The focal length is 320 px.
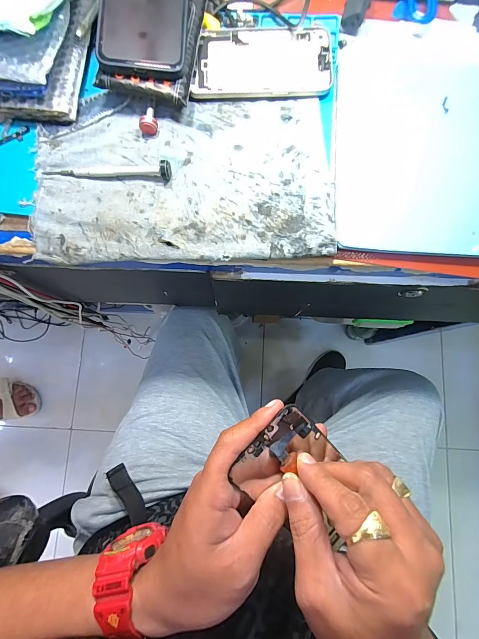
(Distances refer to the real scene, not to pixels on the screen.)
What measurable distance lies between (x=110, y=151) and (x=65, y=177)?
0.05 meters

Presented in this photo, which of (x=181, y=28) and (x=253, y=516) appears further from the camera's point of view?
(x=181, y=28)

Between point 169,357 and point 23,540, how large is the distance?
281 mm

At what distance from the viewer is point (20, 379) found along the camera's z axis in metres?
1.09

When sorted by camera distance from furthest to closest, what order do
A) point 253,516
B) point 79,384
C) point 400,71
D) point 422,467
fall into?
point 79,384 > point 422,467 > point 400,71 > point 253,516

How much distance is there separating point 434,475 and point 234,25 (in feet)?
4.20

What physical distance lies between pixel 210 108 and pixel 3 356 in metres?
1.23

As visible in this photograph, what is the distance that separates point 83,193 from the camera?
318mm

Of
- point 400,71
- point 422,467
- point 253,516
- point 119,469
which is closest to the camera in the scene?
point 253,516

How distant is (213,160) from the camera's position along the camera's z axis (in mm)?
324

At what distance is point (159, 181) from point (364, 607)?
355mm

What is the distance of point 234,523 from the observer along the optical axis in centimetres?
21.2

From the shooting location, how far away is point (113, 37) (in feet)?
0.97

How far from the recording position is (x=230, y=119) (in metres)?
0.33

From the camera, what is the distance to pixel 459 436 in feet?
3.49

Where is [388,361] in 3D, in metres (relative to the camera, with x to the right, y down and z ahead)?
(0.524, 0.146, 1.136)

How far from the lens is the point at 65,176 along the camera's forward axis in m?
0.32

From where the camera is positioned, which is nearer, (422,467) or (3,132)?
(3,132)

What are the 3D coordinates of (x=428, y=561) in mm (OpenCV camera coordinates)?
(102, 131, 175)

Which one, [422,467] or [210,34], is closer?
[210,34]

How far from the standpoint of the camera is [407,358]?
1117mm

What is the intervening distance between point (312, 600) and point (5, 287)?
423mm

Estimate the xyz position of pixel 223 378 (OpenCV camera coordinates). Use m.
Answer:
(-0.027, 0.100, 0.545)
